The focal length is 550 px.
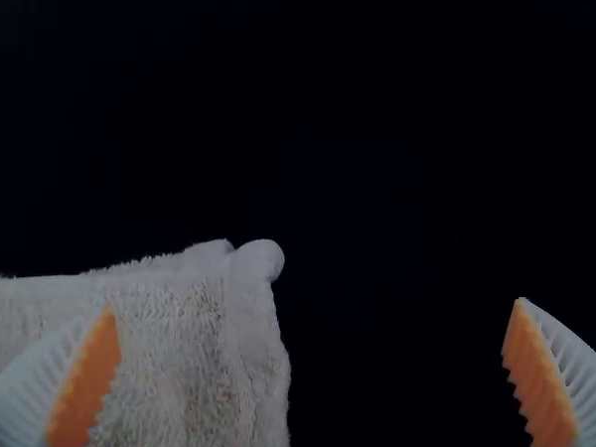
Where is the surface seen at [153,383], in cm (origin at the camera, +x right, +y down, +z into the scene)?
(-4.1, 4.5, 14.4)

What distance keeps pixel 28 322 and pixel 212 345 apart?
69mm

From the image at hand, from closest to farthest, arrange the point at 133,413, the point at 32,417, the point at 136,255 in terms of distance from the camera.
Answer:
the point at 32,417, the point at 133,413, the point at 136,255

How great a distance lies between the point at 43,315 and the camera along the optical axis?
161 mm

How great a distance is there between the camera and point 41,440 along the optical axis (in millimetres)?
80

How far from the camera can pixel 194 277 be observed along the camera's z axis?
154 mm

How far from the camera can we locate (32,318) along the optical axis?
161 millimetres

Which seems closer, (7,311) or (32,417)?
(32,417)

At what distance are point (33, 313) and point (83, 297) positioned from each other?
0.022 m

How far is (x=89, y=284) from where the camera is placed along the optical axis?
16.2 cm

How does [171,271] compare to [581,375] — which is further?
[171,271]

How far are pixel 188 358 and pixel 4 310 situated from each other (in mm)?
74

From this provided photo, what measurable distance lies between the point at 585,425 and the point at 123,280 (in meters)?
0.133

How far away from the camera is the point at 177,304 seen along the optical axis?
0.151 m

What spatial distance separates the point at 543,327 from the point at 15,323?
0.522 feet

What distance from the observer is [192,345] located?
0.145 meters

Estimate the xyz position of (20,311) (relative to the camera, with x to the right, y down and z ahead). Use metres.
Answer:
(-0.094, 0.030, 0.162)

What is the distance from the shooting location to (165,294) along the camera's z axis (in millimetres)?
154

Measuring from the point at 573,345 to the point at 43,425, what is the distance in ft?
0.348

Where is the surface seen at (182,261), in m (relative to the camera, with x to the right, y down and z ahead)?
(-0.034, 0.011, 0.160)

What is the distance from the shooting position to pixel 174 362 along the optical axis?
145 mm

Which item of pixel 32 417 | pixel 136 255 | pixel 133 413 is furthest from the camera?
pixel 136 255

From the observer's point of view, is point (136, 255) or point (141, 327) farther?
point (136, 255)
